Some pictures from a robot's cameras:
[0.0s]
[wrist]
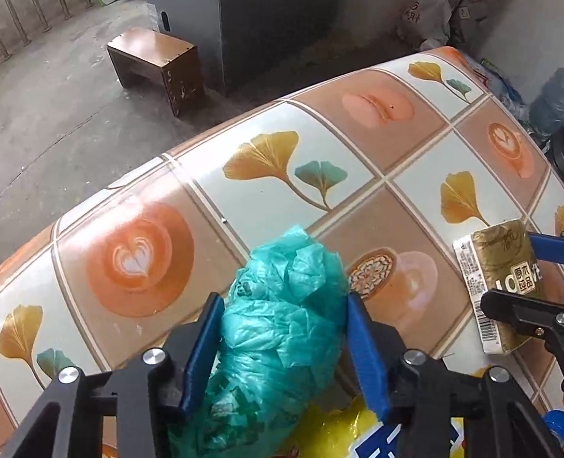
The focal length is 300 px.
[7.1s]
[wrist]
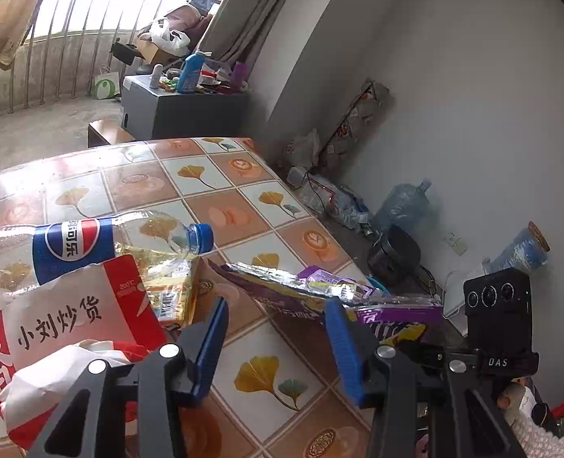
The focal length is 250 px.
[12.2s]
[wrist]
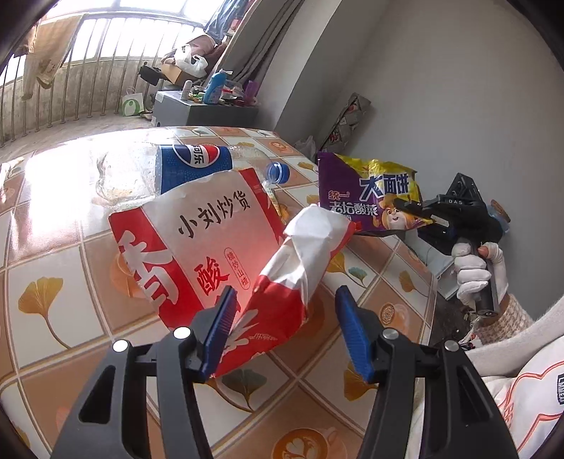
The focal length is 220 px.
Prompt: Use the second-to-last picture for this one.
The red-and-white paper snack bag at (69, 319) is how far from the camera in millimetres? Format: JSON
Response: {"value_mm": 124}

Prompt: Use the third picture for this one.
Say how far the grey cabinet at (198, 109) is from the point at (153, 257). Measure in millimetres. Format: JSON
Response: {"value_mm": 1004}

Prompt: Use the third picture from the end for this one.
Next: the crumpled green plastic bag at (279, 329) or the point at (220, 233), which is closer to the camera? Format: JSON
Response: {"value": "crumpled green plastic bag at (279, 329)"}

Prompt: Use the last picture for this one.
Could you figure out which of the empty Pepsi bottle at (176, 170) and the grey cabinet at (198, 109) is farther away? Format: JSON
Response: {"value": "grey cabinet"}

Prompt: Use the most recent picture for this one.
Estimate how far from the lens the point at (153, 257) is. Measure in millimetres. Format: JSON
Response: {"value_mm": 109}

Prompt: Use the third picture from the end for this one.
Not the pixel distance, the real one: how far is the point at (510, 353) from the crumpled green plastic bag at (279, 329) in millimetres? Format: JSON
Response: {"value_mm": 167}

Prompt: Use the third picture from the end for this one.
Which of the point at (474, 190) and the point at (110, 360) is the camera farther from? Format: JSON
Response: {"value": "point at (474, 190)"}

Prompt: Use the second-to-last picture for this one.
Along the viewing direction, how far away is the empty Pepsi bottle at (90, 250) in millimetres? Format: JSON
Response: {"value_mm": 153}

